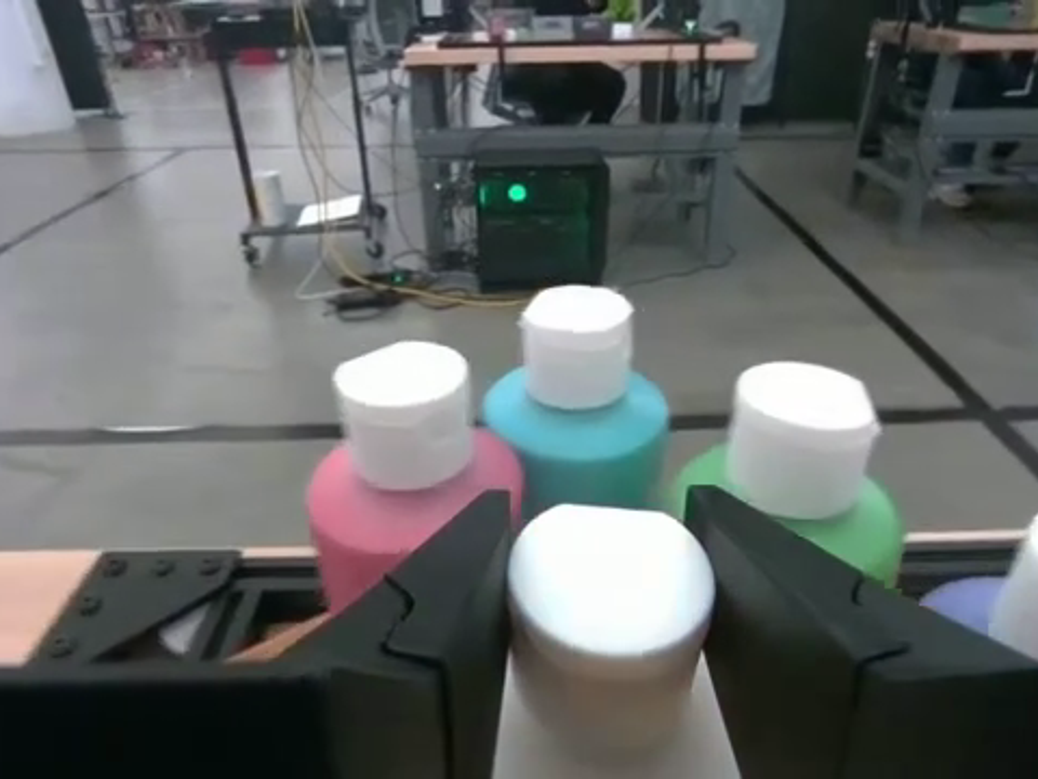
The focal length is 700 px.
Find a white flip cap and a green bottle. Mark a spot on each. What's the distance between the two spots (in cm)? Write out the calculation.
White flip cap: pixel (405, 381), depth ≈ 14.3 cm
Green bottle: pixel (790, 457), depth ≈ 13.6 cm
Difference in the image plane ≈ 7.7 cm
Depth difference = 14.3 - 13.6 = 0.7 cm
Straight-line distance = √(difference in the image plane² + depth difference²) = √(7.7² + 0.7²) = 7.7 cm
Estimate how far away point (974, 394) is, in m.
2.03
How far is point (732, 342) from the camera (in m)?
2.32
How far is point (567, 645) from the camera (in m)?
0.08
